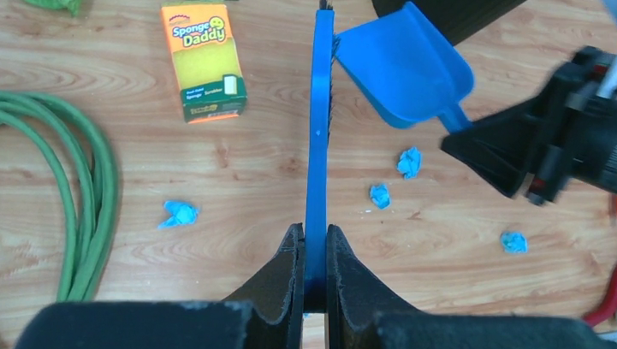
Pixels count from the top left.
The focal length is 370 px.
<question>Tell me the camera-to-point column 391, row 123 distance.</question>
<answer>0.314 m</answer>
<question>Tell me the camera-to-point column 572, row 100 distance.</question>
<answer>0.214 m</answer>
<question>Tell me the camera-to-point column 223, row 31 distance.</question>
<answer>0.431 m</answer>
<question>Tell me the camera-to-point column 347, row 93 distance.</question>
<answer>0.538 m</answer>
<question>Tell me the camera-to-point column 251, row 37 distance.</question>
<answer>0.512 m</answer>
